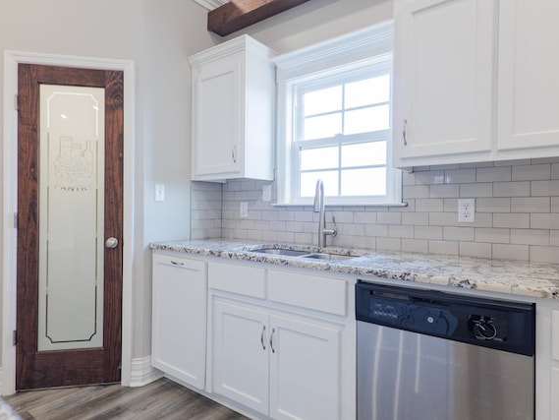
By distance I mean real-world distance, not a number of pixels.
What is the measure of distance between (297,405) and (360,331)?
55 cm

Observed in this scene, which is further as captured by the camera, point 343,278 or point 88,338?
point 88,338

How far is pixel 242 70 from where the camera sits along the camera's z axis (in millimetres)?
2494

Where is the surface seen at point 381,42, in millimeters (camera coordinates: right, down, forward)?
(620, -1012, 2195)

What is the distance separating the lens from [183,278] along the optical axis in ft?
7.69

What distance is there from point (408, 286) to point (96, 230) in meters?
2.05

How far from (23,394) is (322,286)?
212 cm

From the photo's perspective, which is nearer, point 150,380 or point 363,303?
point 363,303

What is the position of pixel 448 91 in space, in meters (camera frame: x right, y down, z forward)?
(0.80, -0.55, 1.70)

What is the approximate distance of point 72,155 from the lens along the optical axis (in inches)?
97.3

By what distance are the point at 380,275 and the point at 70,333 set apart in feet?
7.03

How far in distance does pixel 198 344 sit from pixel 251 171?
117cm

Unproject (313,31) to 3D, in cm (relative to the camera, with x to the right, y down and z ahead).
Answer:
(25, -127, 260)

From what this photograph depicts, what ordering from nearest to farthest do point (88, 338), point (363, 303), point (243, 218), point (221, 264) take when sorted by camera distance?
point (363, 303) < point (221, 264) < point (88, 338) < point (243, 218)

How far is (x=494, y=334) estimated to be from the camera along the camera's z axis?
1238mm

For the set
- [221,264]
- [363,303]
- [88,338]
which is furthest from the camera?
[88,338]

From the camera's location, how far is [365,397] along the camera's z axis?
154cm

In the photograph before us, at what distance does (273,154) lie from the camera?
273cm

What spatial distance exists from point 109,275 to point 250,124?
1.41 m

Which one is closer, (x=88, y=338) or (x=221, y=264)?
(x=221, y=264)

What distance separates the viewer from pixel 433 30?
1.73m

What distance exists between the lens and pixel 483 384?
1262mm

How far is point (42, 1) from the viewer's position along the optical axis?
2.40 meters
